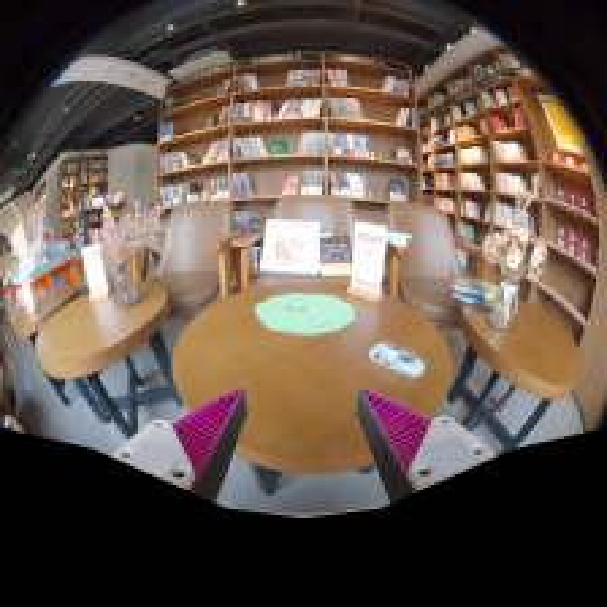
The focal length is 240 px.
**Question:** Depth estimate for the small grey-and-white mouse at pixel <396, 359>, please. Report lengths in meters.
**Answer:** 0.407

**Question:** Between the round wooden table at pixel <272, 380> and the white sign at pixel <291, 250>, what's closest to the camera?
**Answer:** round wooden table

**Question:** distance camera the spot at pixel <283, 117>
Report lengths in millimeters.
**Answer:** 1614

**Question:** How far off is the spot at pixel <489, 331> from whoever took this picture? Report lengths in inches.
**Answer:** 19.7

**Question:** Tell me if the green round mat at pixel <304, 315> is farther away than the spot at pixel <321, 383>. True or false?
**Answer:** True

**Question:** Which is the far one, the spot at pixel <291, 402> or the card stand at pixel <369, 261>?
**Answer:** card stand at pixel <369, 261>

